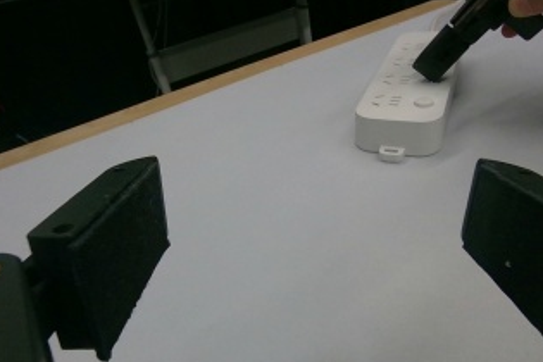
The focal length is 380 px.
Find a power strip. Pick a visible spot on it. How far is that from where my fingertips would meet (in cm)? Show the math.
Where the fingertips would meet: pixel (321, 201), depth ≈ 11.2 cm
Power strip: pixel (402, 104), depth ≈ 30.0 cm
Ahead = object depth - fingertip depth = 30.0 - 11.2 = 18.8 cm
Right of the fingertips ≈ 8.2 cm
Down from the fingertips ≈ -7.5 cm
Distance = √(ahead² + right² + down²) = √(18.8² + 8.2² + (-7.5)²) = 21.8 cm
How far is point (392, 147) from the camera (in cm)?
29.5
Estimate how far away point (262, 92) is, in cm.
44.4
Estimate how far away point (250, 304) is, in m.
0.212
